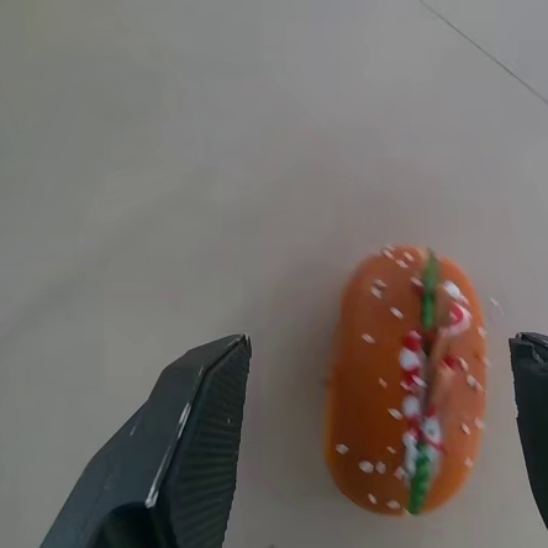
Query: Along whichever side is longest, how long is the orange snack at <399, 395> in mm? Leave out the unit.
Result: 77
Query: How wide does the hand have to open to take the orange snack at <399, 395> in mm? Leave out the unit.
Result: 47
